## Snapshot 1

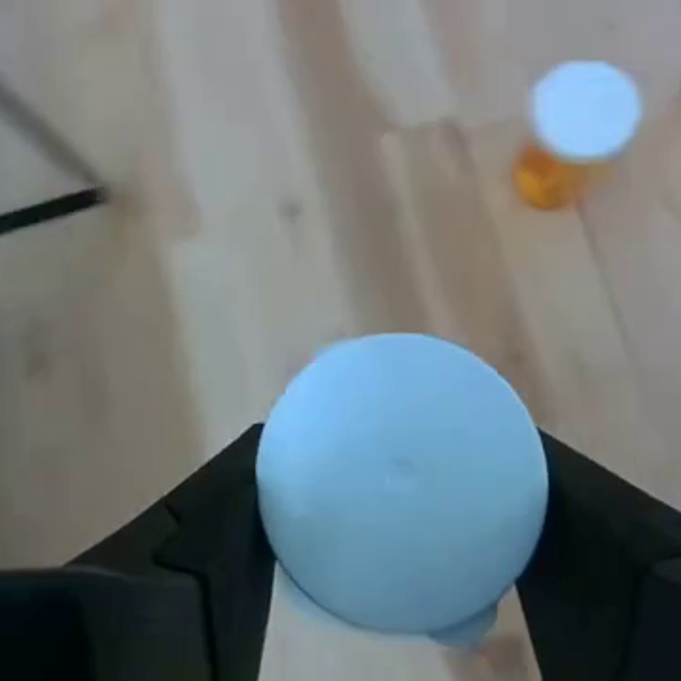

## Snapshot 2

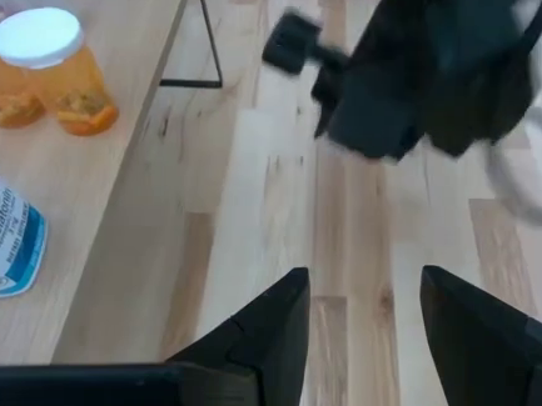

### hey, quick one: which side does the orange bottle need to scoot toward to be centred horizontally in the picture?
Right.

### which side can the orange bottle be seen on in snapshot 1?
Right.

